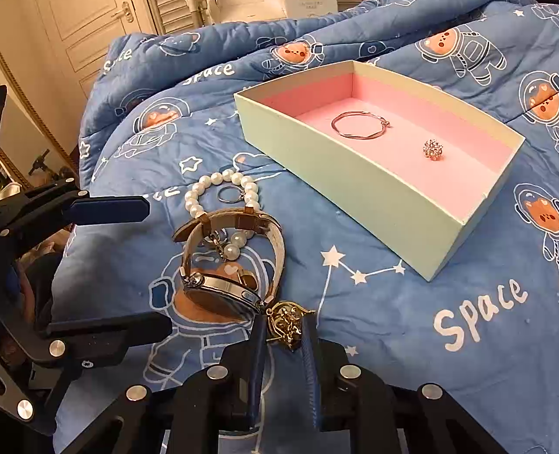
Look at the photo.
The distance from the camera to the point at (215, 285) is 121 millimetres.
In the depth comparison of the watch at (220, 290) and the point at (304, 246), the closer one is the watch at (220, 290).
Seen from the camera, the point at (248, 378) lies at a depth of 74 millimetres.
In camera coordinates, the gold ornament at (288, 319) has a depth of 122 millimetres.
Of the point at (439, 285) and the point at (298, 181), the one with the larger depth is the point at (298, 181).
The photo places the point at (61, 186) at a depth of 134 millimetres.
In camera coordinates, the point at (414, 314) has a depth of 119 millimetres.
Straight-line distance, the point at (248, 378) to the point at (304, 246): 92 millimetres.
